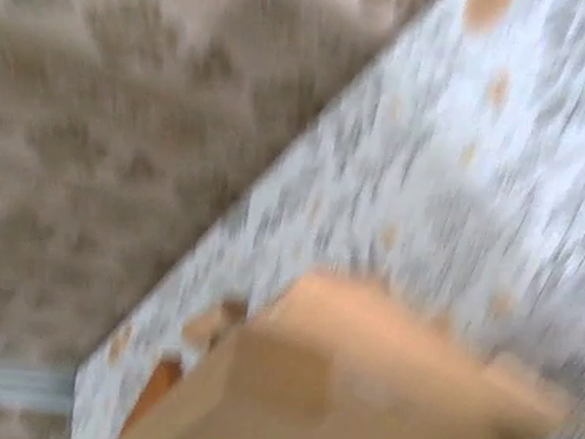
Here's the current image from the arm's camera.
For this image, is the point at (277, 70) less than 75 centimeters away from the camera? yes
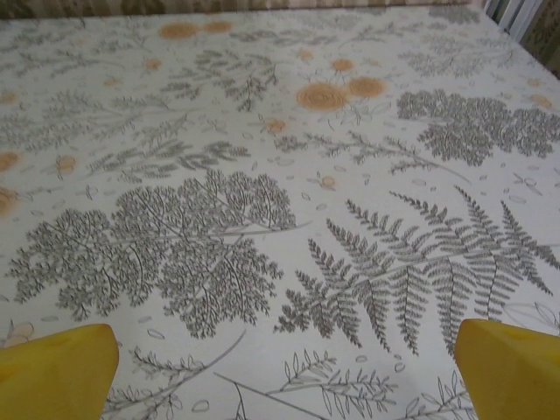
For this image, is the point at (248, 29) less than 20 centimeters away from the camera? no
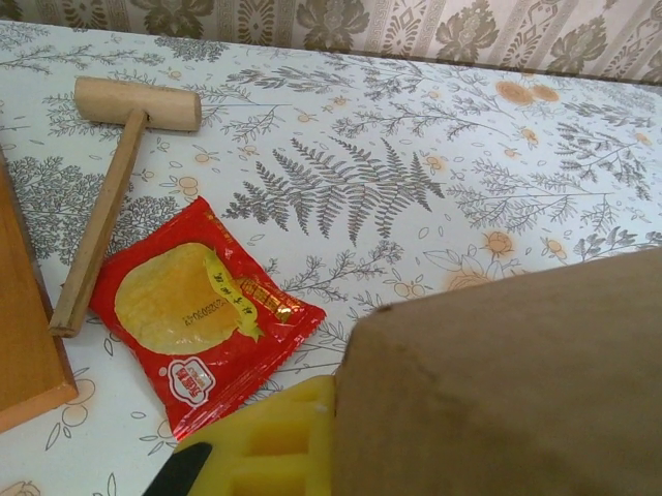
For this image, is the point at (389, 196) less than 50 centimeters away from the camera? yes
